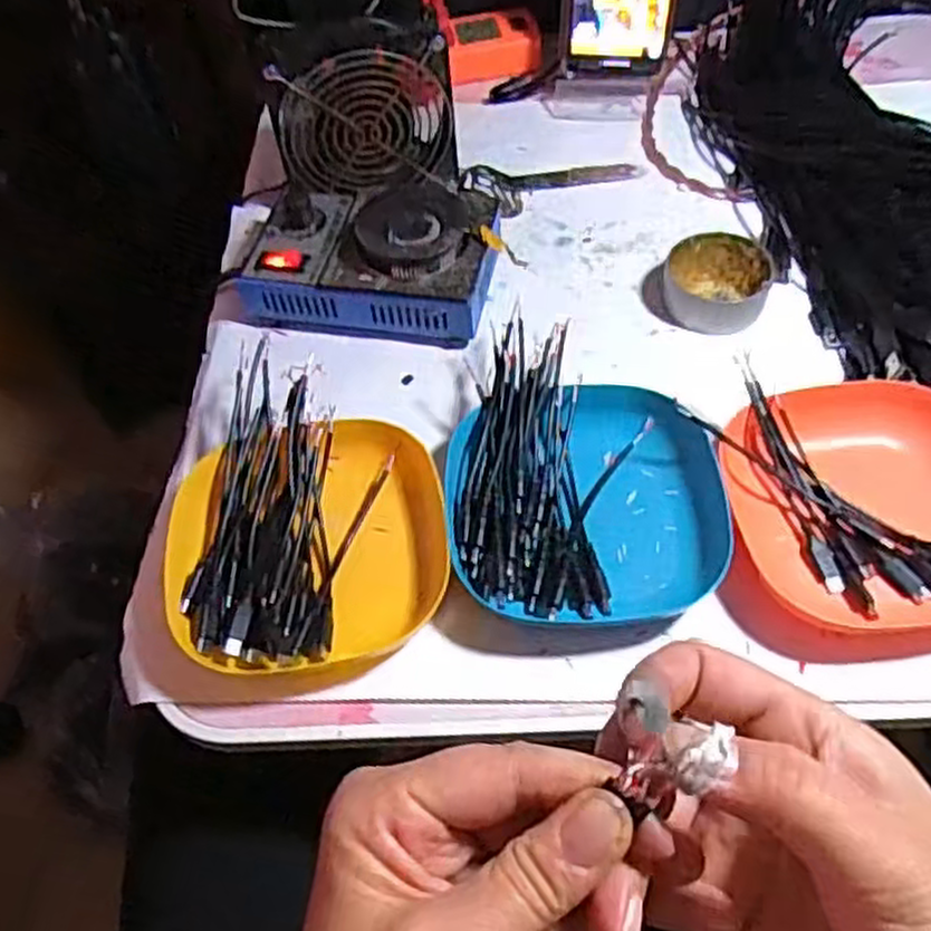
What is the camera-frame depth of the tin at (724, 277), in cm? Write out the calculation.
Opposite edges: (660, 281), (773, 281)
Real size parallel to the image plane ≈ 7.0 cm
Size in pixels = 773 - 660 = 113 px
Focal length ≈ 860 px
Depth = focal length × real size / size in pixels = 860 × 7.0 / 113 = 53.3 cm
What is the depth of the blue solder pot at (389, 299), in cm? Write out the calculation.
Opposite edges: (242, 245), (493, 272)
Real size parallel to the image plane ≈ 16.3 cm
Size in pixels = √((493 - 242)² + (272 - 245)²) = 252 px
Depth = focal length × real size / size in pixels = 860 × 16.3 / 252 = 55.6 cm
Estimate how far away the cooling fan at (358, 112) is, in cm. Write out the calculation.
Opposite edges: (274, 120), (453, 120)
Real size parallel to the image plane ≈ 12.1 cm
Size in pixels = 453 - 274 = 179 px
Depth = focal length × real size / size in pixels = 860 × 12.1 / 179 = 58.1 cm
